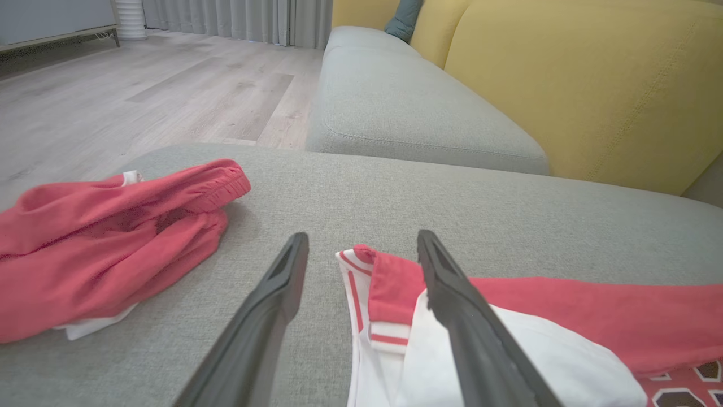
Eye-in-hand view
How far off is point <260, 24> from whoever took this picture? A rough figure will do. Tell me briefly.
Approximately 3066 millimetres.

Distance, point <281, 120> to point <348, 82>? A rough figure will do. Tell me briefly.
Straight line: 746 millimetres.

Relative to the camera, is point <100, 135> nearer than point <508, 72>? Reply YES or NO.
NO.

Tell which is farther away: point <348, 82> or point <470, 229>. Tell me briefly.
Point <348, 82>, by depth.

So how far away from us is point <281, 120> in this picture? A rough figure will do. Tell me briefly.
1415 millimetres or so.

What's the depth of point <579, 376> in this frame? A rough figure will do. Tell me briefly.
It's 147 millimetres away.

